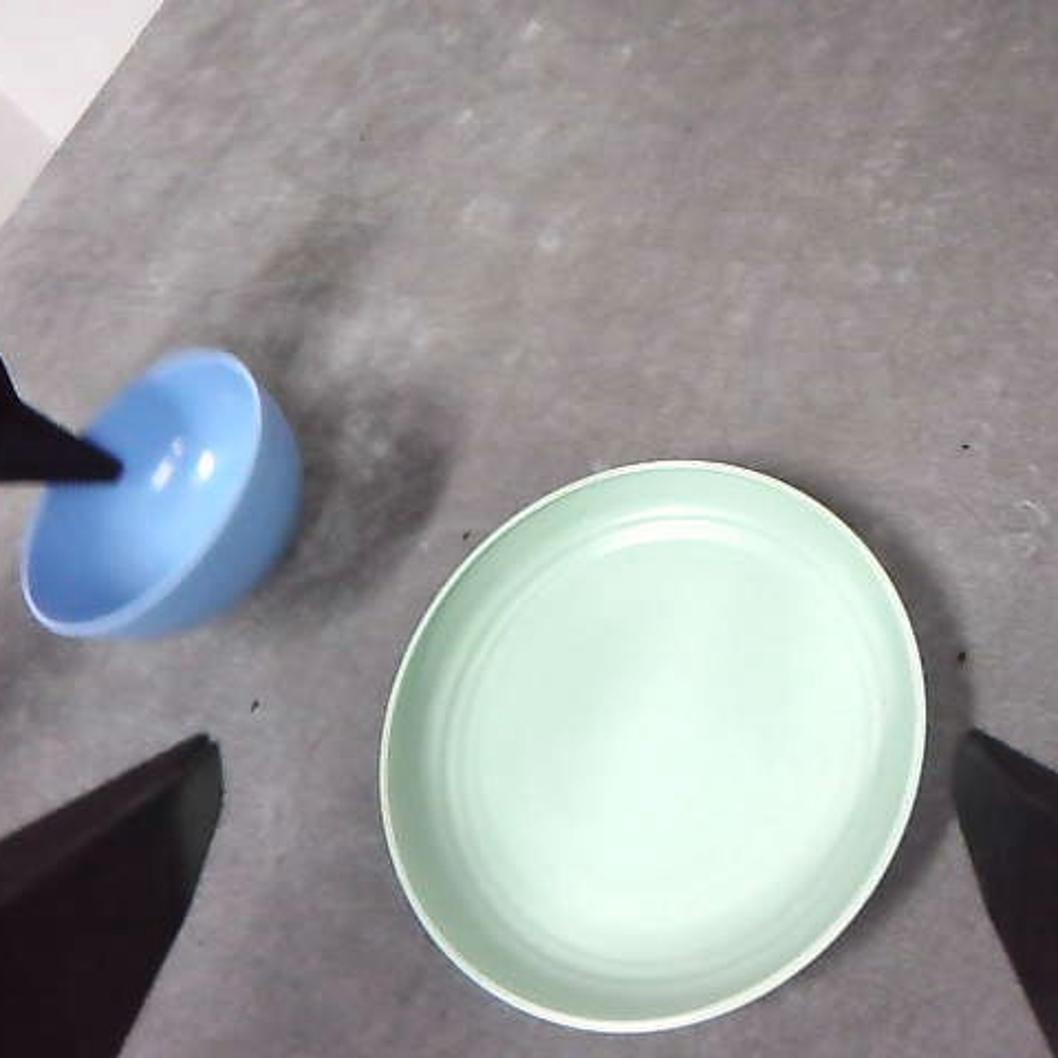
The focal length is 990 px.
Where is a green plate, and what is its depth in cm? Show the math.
Location: (651, 739)
Edge pixels: (380, 747), (924, 747)
Size in pixels = 924 - 380 = 544 px
Physical size ~ 19.2 cm
Distance = focal length * physical size / size in pixels = 990 * 19.2 / 544 = 34.9 cm
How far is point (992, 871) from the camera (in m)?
0.11
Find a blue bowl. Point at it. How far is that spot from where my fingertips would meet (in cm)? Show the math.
Where the fingertips would meet: pixel (594, 764), depth ~ 12.3 cm
Blue bowl: pixel (164, 494), depth ~ 48.7 cm
Forward = object depth - fingertip depth = 48.7 - 12.3 = 36.4 cm
Right of the fingertips ~ -20.7 cm
Down from the fingertips ~ -4.5 cm
Distance = sqrt(forward**2 + right**2 + down**2) = sqrt(36.4**2 + (-20.7)**2 + (-4.5)**2) = 42.1 cm
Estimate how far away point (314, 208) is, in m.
0.61
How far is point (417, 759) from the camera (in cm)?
37.7
